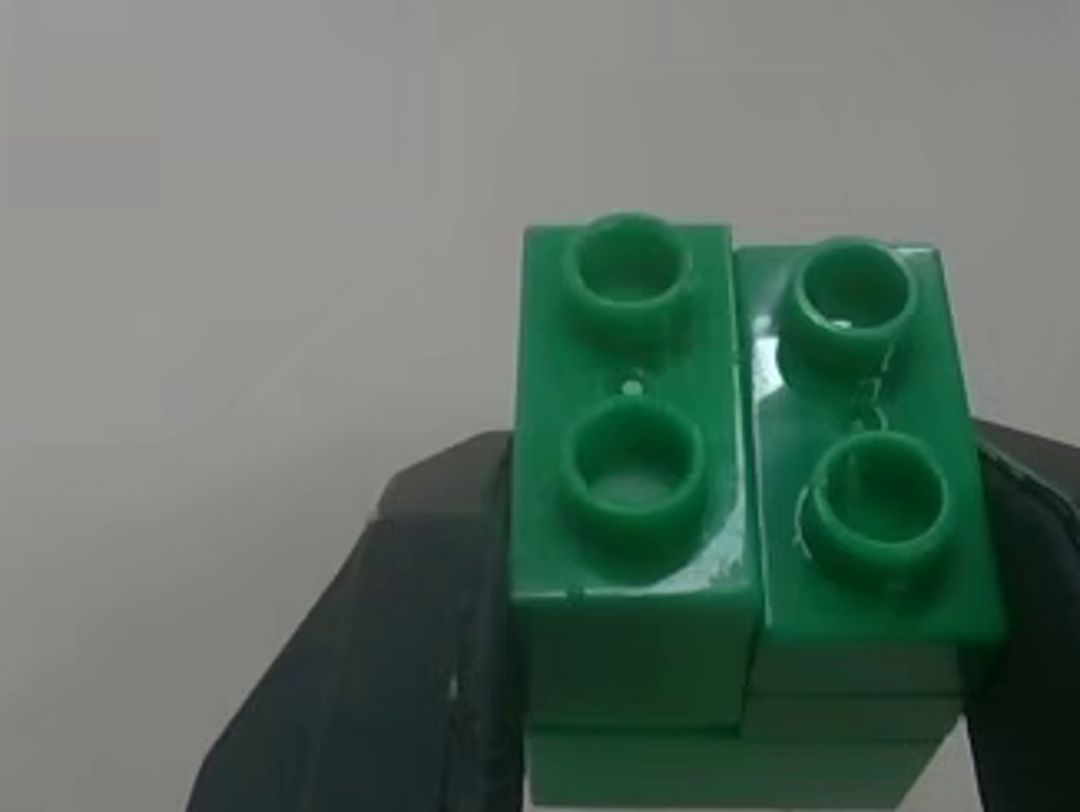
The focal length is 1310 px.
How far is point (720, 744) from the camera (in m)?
0.094
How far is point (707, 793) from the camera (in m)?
0.098
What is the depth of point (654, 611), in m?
0.081
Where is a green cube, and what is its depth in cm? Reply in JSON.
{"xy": [634, 535], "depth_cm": 8.1}
